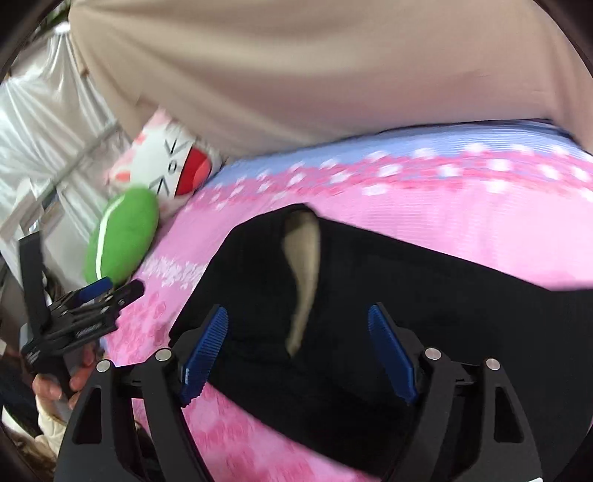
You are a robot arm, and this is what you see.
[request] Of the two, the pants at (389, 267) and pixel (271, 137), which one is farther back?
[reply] Pixel (271, 137)
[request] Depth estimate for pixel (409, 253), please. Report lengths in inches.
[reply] 8.1 in
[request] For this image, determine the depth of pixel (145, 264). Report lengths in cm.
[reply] 53.7 cm
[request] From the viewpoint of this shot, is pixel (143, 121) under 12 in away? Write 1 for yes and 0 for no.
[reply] 0
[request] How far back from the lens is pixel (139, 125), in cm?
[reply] 64.0 cm
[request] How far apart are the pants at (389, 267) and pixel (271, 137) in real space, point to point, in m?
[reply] 0.498 m
